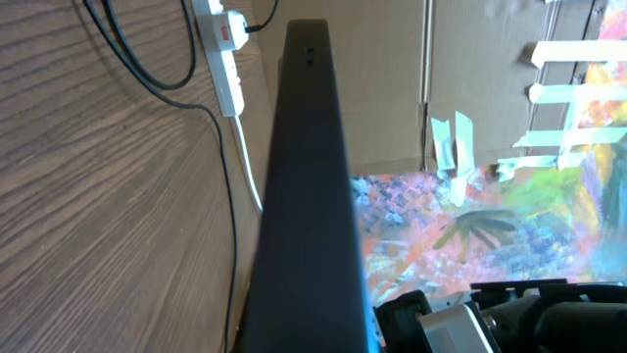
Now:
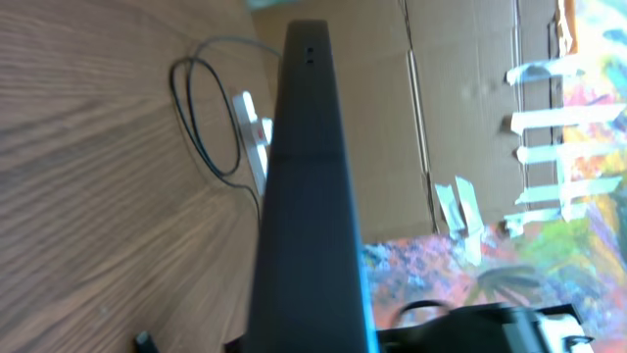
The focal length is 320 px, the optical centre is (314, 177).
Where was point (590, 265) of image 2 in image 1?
[568, 213]
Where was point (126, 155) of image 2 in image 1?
out of view
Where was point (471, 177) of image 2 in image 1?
[473, 114]
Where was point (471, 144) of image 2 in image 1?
[482, 75]
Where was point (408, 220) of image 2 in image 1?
[395, 154]
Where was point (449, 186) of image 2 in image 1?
[446, 122]
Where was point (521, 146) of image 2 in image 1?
[536, 83]
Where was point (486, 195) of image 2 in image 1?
[484, 135]
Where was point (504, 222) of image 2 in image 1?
[496, 165]
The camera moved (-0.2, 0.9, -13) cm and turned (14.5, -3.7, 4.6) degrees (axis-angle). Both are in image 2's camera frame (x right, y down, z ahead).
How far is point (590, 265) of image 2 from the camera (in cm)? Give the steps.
In image 1: (568, 213)
Lens distortion: small
Corrected for the turn = (568, 213) rotated by (-14.5, 3.7, -4.6) degrees = (626, 279)
Parallax in x = 626 − 590 = 36 px
Pixels from centre = 626 − 314 = 312 px
Depth = (focal length × move right − pixels from centre × move ahead) ÷ parallax = (320 × (-0.2) − 312 × (-13)) ÷ 36 = (-64 − (-4056)) ÷ 36 = 3992 ÷ 36 = 110.9 cm
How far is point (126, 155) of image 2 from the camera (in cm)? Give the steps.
In image 1: out of view, so can't triangulate
Depth by eye ≈ 28.2 cm
